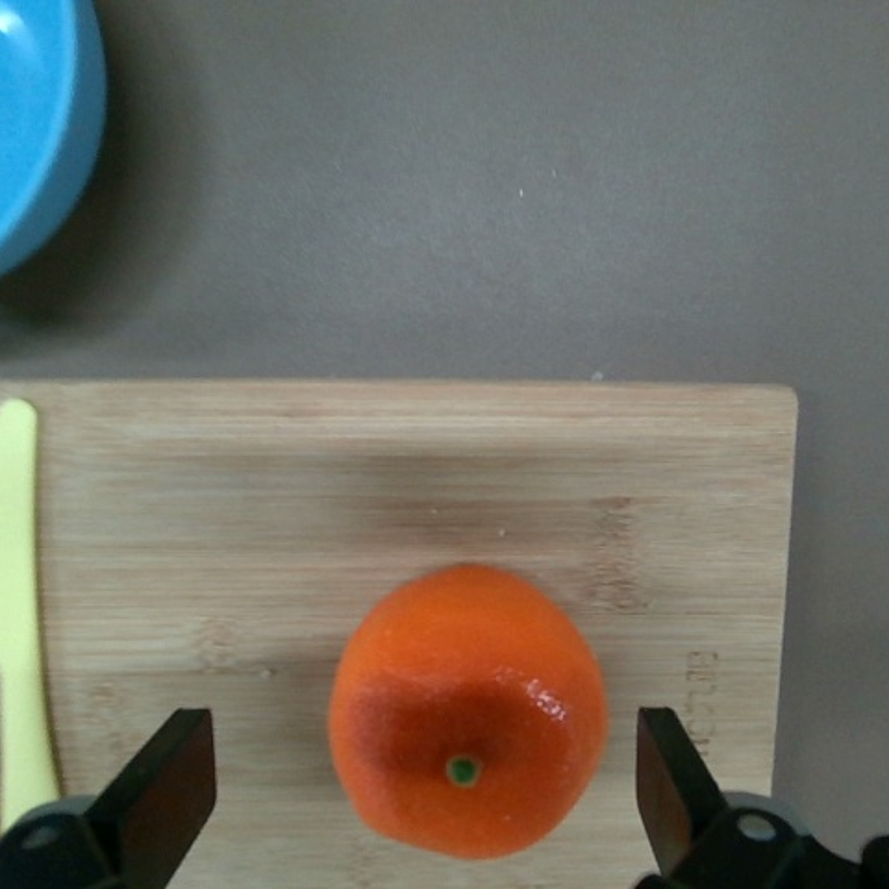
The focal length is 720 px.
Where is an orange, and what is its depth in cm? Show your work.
Position in the image: (469, 699)
Opposite edges: (430, 850), (508, 574)
Size in pixels = sqrt((508 - 430)^2 + (850 - 574)^2) = 287 px
Actual size ≈ 7.3 cm
Distance from the camera = focal length * actual size / size in pixels = 720 * 7.3 / 287 = 18.3 cm
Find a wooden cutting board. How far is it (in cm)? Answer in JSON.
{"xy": [230, 523], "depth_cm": 21.5}
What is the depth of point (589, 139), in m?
0.22
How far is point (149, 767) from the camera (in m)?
0.12
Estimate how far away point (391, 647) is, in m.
0.18
